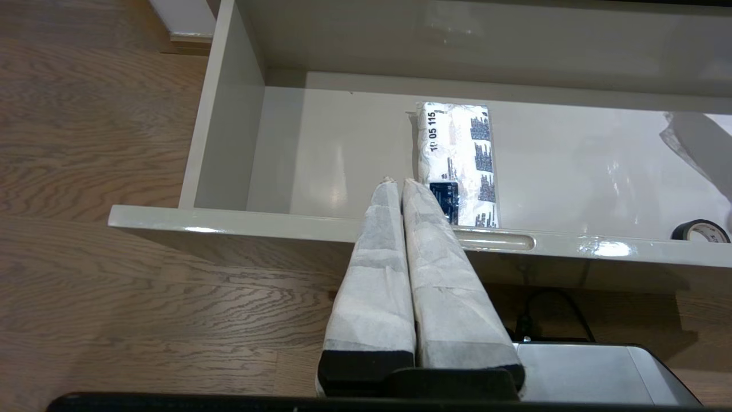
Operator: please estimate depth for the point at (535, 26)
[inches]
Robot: The point at (535, 26) sits about 18.1 inches away.
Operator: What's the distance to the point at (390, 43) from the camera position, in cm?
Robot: 51.0 centimeters.
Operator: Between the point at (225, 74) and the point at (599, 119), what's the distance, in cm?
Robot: I'd say 53.7 centimeters.
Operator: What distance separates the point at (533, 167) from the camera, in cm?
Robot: Roughly 54.5 centimeters from the viewpoint.
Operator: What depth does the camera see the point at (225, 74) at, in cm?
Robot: 43.2 centimeters.
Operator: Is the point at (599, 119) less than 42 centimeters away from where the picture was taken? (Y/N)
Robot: N.
